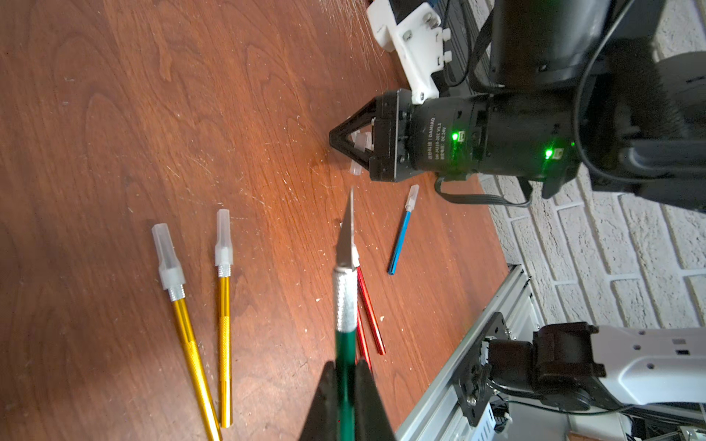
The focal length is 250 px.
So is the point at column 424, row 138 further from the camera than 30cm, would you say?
No
